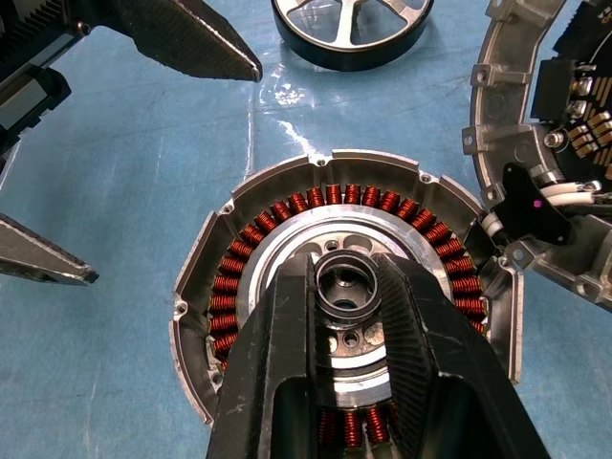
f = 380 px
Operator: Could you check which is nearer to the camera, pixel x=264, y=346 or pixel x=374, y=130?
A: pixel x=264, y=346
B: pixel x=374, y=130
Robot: A
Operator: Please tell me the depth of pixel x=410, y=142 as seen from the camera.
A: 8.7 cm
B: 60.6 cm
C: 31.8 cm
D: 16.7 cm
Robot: D
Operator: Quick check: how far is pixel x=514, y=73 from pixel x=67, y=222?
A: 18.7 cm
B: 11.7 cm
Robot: A
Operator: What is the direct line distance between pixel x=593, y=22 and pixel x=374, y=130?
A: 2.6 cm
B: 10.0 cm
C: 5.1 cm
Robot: B
